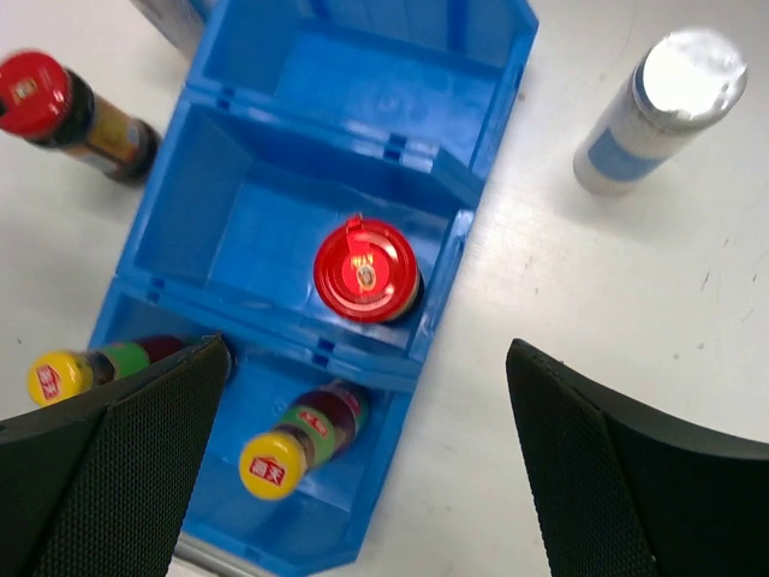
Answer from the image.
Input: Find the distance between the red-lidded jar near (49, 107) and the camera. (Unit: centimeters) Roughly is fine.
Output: ~34cm
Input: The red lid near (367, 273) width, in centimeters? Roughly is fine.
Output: ~7cm
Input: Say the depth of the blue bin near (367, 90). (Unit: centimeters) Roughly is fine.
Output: ~45cm
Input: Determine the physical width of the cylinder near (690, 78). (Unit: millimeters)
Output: ~55mm
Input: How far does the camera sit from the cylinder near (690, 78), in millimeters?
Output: ~272mm
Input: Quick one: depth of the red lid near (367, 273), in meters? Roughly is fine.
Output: ~0.30m
